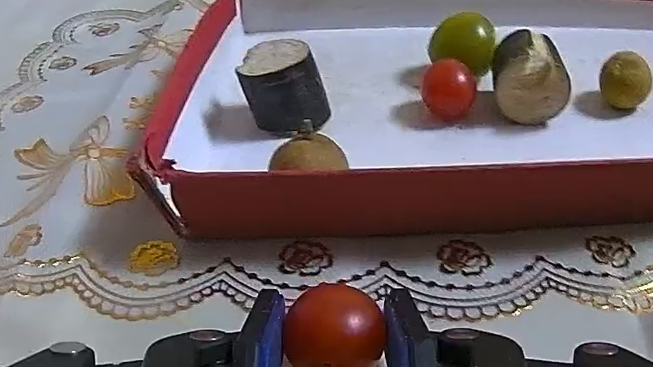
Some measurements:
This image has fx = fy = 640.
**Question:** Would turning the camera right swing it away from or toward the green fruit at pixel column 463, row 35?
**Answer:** Toward.

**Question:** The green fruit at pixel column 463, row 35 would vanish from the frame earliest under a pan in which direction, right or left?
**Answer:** Left.

